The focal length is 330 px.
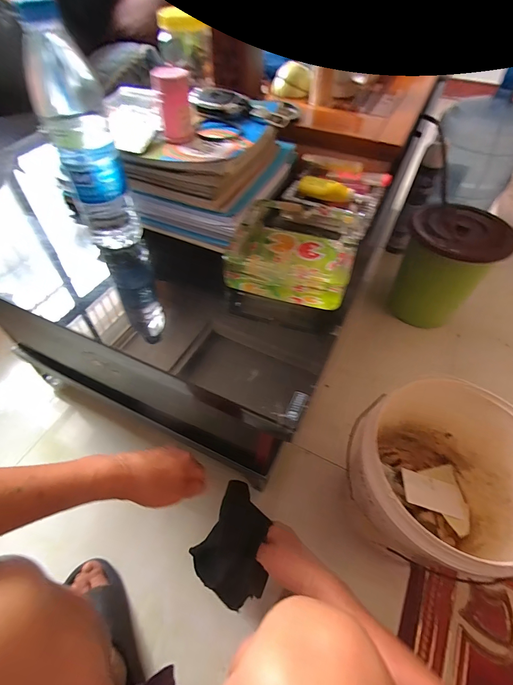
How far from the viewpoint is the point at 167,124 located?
39.6 centimetres

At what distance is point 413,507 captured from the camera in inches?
24.38

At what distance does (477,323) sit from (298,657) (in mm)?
942

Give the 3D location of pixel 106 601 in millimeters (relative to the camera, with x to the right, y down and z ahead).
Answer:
(-242, 418, 516)

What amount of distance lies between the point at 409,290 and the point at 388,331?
5.03 inches

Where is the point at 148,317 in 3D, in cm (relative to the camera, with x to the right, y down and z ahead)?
(-17.2, -3.9, 52.3)

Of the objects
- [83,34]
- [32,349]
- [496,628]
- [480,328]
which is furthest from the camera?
[83,34]

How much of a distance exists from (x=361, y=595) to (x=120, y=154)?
33.28 inches

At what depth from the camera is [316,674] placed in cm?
19.3

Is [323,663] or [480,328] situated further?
[480,328]

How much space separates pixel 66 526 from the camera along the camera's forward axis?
631 millimetres

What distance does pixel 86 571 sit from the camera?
1.818 feet

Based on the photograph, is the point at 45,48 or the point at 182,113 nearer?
the point at 45,48

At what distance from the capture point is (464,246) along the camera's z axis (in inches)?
29.03

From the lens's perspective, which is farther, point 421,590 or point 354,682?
point 421,590

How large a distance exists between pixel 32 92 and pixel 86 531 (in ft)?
2.366

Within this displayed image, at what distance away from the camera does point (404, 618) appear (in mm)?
565

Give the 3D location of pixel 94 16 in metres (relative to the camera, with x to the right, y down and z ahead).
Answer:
(-0.530, -1.059, 1.094)

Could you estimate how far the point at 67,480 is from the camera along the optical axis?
0.277 meters

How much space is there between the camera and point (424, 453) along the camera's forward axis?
708 millimetres

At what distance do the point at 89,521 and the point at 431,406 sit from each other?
0.719 meters

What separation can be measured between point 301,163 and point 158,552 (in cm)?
80.1

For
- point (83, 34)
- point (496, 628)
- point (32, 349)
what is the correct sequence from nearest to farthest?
1. point (496, 628)
2. point (32, 349)
3. point (83, 34)
